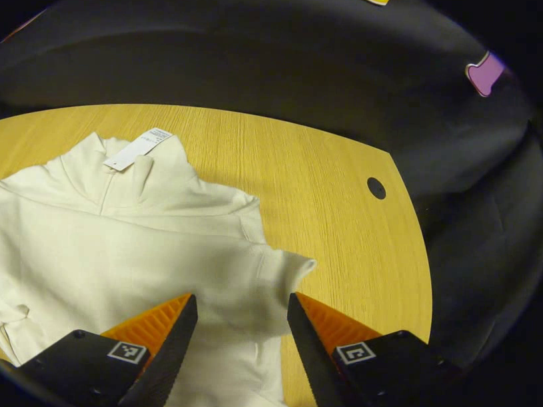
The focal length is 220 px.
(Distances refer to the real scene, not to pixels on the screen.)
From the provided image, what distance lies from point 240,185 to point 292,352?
0.900 feet

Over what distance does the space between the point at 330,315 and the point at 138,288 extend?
19.1cm

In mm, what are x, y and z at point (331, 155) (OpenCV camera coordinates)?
(116, -104, 390)

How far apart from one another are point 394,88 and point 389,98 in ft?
0.083

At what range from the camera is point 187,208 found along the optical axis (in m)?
0.249

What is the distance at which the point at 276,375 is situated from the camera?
17.8 cm

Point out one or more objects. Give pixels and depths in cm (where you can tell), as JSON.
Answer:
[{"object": "paper tag", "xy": [137, 148]}, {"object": "wooden table", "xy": [349, 234]}, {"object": "cream-white garment", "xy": [102, 256], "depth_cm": 17.9}]

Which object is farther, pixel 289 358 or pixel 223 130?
pixel 223 130

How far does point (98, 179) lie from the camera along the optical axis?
21.7 cm

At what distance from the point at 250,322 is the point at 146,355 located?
0.167 meters

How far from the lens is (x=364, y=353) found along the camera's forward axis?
67 millimetres

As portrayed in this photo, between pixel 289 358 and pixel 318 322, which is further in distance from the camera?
pixel 289 358

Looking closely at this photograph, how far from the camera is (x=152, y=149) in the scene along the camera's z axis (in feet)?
0.895

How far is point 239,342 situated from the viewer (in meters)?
0.190

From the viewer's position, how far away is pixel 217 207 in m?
0.264

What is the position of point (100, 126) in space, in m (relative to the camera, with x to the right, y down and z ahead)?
(-0.290, -0.162, 0.260)

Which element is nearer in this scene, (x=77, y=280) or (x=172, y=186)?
(x=77, y=280)

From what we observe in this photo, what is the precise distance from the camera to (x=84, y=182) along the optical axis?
20.4 centimetres
